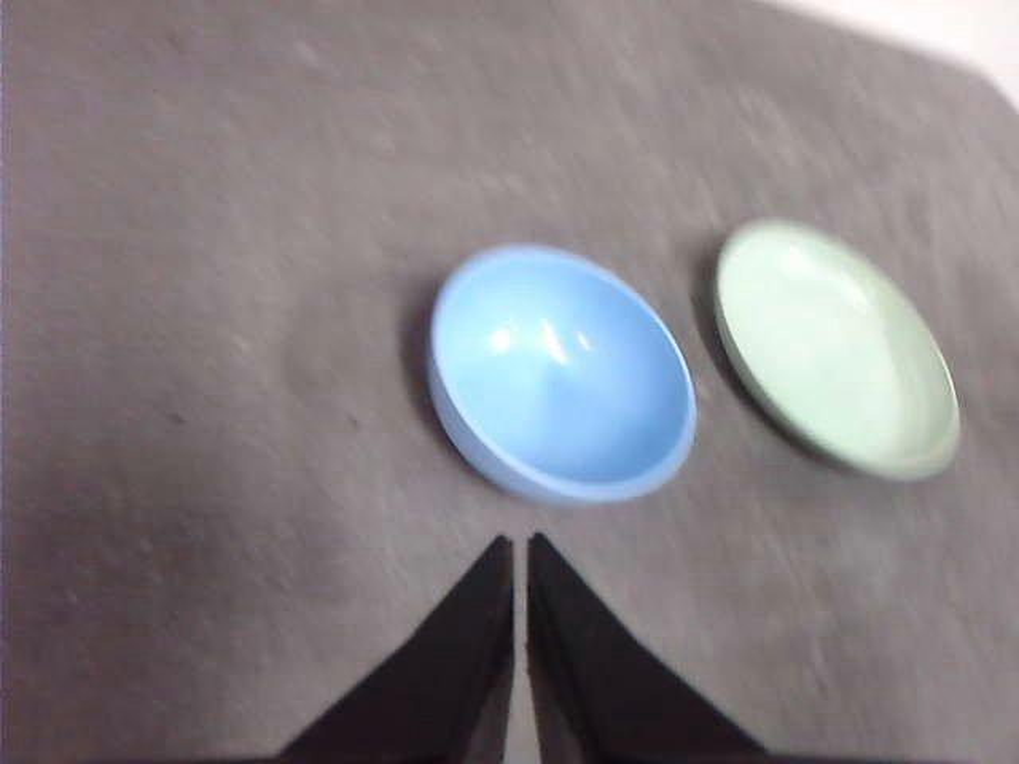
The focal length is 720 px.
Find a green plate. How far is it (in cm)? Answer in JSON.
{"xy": [835, 346], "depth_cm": 52.1}
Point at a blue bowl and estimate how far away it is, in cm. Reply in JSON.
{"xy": [561, 373], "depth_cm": 39.0}
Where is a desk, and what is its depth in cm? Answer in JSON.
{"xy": [207, 319], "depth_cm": 33.2}
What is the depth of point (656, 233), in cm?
50.6
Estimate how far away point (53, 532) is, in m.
0.264
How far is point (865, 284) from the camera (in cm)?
55.5
